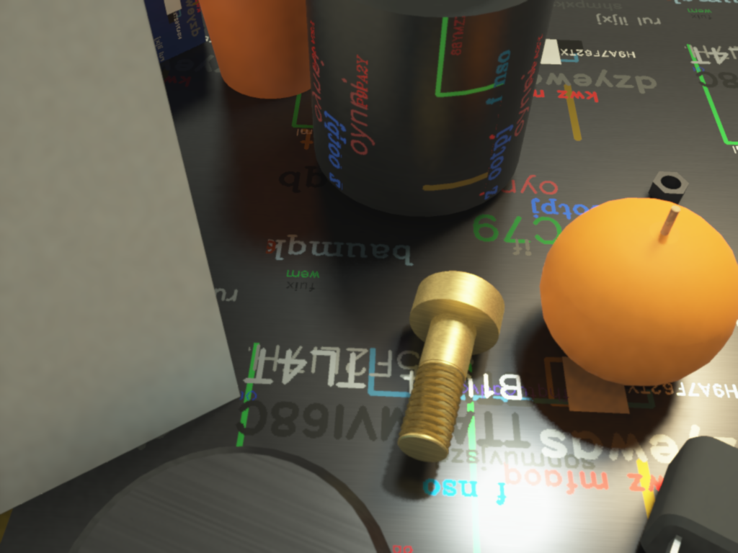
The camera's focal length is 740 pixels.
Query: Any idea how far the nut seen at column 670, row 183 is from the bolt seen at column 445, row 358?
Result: Around 14.5 cm.
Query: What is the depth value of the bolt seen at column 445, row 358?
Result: Around 23.2 cm.
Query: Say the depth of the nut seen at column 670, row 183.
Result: Around 31.1 cm.
